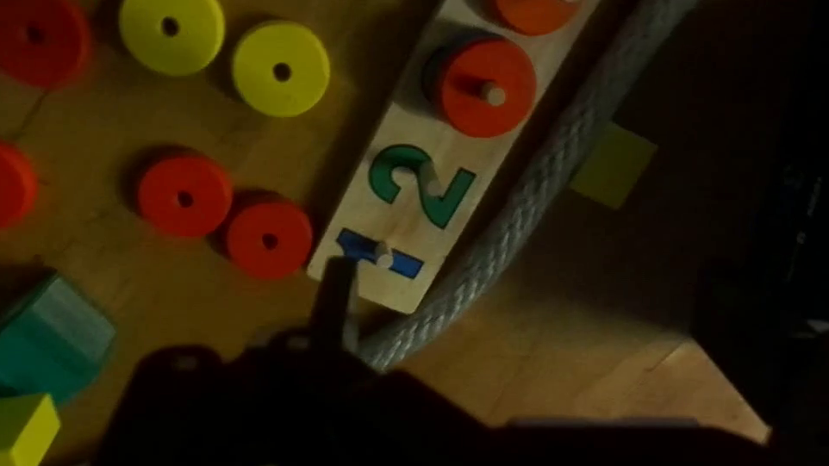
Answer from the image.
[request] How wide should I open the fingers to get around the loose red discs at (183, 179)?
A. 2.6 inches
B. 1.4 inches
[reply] B.
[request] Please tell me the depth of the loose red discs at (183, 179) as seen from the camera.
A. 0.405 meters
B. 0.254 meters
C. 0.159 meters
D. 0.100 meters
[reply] B.
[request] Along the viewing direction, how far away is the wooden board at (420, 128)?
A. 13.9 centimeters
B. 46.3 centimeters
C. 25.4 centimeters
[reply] C.
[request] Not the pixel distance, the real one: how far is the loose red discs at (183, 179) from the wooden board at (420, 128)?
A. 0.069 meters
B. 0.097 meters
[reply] B.
